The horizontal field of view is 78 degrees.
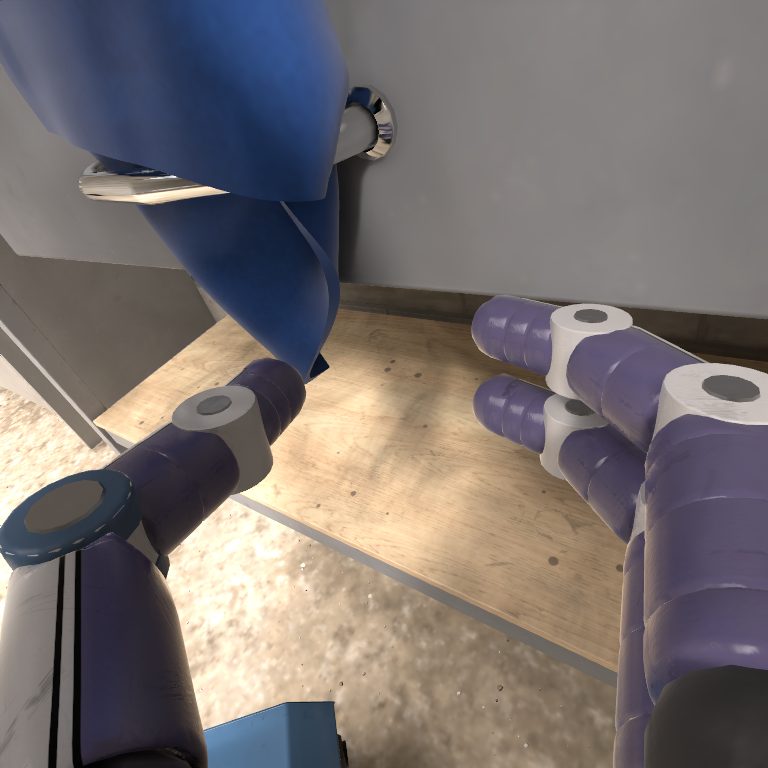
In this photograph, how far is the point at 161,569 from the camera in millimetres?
87

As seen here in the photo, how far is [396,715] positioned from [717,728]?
837mm

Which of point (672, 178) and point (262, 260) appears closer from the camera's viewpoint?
point (672, 178)

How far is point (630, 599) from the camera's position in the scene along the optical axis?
74 millimetres

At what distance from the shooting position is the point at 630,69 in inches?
4.08

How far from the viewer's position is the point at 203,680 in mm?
835

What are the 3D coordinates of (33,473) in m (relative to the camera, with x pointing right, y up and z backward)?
(-1.062, -0.271, -1.436)

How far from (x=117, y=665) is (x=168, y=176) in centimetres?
13.4

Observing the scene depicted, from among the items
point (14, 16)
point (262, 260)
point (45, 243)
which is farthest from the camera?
point (45, 243)

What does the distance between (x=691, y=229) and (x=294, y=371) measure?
106mm

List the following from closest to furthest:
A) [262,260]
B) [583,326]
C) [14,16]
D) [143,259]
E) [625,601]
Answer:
[625,601] < [583,326] < [14,16] < [262,260] < [143,259]

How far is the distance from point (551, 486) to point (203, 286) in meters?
0.60

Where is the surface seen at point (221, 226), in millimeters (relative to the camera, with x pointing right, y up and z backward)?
(-59, 58, -173)

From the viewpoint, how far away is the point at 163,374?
1191 millimetres

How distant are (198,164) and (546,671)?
2.713 ft

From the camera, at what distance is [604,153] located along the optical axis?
0.383 ft

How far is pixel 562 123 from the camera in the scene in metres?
0.12

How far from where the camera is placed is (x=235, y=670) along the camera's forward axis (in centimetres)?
83.4

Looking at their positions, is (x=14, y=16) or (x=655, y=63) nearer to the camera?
(x=655, y=63)

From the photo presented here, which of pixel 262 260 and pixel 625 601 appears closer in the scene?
pixel 625 601

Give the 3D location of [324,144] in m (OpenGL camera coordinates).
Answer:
(-0.014, 0.056, -0.111)

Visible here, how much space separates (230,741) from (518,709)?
40.1 centimetres

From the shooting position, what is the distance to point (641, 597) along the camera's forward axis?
71mm
